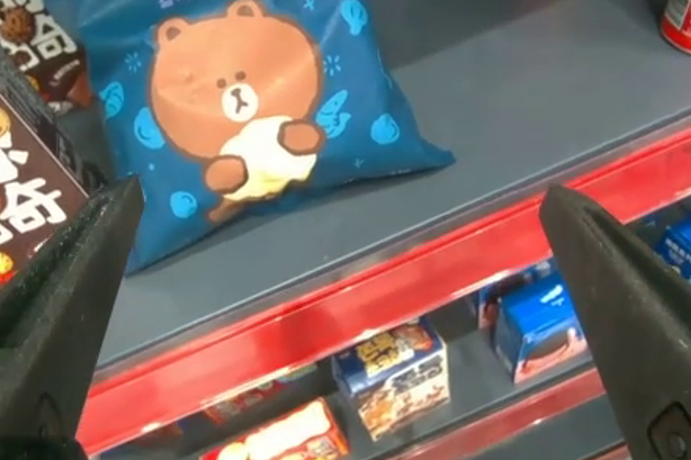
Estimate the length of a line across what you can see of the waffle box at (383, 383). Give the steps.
Real size ≈ 10.9 cm
Endpoints: (349, 400), (446, 352)
Apparent size = √((446 - 349)² + (400 - 352)²) = 108 px
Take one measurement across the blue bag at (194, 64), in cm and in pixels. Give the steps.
Real size ≈ 14.0 cm
Endpoints: (101, 98), (362, 3)
Apparent size = √((362 - 101)² + (98 - 3)²) = 278 px
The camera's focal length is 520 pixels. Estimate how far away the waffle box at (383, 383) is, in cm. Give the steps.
Depth = focal length × real size / apparent size = 520 × 10.9 / 108 = 52.5 cm
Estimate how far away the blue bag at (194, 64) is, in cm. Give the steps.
Depth = focal length × real size / apparent size = 520 × 14.0 / 278 = 26.2 cm
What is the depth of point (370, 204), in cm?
30.3
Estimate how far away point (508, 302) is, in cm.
55.5
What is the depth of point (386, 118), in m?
0.266
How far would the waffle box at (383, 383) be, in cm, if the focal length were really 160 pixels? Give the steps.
Depth = focal length × real size / apparent size = 160 × 10.9 / 108 = 16.1 cm
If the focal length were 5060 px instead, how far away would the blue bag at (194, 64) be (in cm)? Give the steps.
Depth = focal length × real size / apparent size = 5060 × 14.0 / 278 = 254.8 cm
